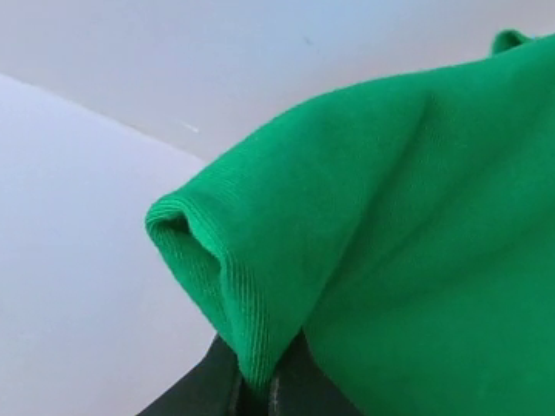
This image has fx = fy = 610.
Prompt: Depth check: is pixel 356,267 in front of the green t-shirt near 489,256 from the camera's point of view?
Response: Yes.

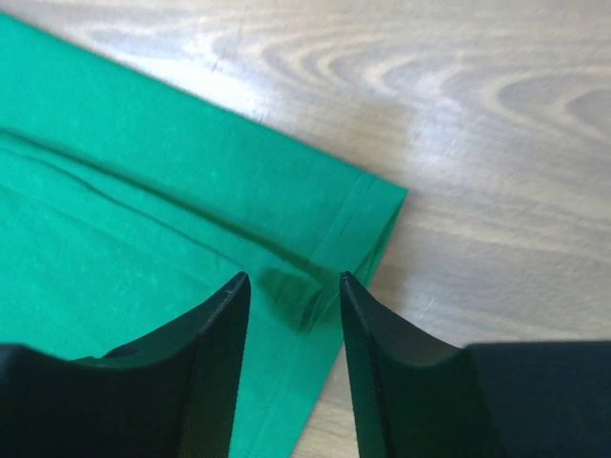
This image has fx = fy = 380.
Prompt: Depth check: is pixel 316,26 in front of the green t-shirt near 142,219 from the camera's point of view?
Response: Yes.

